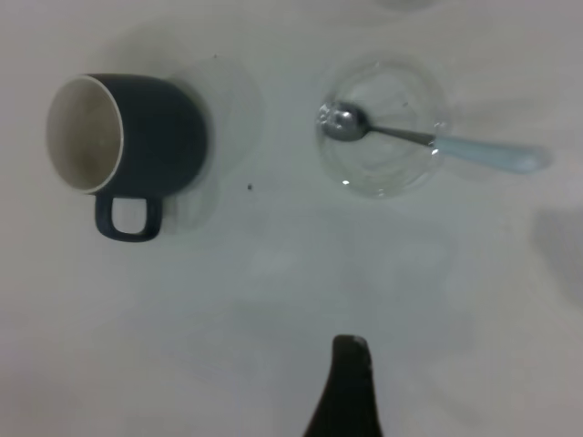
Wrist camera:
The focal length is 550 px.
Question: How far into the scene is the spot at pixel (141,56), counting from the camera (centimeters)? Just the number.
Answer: 47

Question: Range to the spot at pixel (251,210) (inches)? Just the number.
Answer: 17

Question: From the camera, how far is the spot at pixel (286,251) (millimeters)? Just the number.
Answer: 412

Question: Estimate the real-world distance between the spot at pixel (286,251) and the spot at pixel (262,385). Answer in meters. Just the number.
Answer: 0.11

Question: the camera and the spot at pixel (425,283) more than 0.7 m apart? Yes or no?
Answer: no

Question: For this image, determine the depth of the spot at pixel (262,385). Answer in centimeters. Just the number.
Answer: 43

